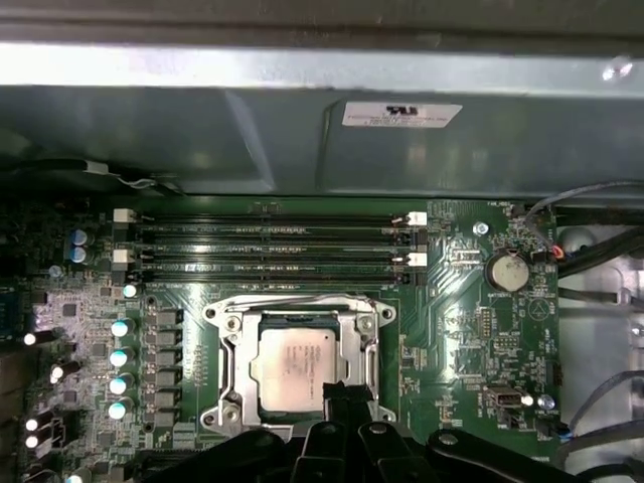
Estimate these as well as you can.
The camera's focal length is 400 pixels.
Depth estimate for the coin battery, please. 21.3 cm
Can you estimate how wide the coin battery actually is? 2.3 cm
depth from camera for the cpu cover 20.7 cm
